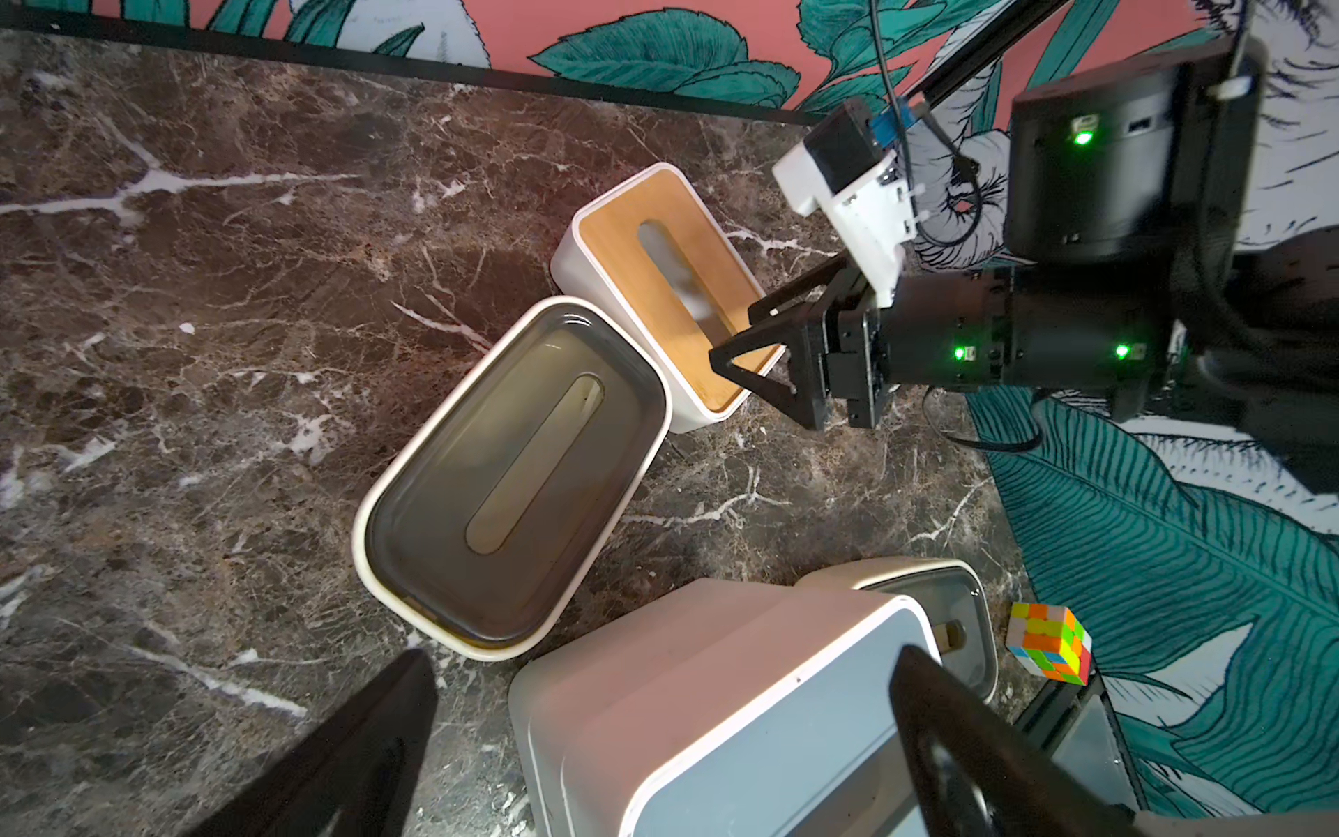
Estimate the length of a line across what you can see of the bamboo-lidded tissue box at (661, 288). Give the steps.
Physical span ≈ 18.1 cm
Edges: (598, 198), (741, 402)
Span in pixels = √((741 - 598)² + (402 - 198)²) = 249 px
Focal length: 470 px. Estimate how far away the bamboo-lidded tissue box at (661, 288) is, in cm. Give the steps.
Distance from the camera = focal length · physical span / span in pixels = 470 · 18.1 / 249 = 34.2 cm
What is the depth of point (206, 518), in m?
0.25
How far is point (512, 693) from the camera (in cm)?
29.4
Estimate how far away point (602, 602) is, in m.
0.34
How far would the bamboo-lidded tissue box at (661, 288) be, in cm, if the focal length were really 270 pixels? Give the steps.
Distance from the camera = focal length · physical span / span in pixels = 270 · 18.1 / 249 = 19.6 cm
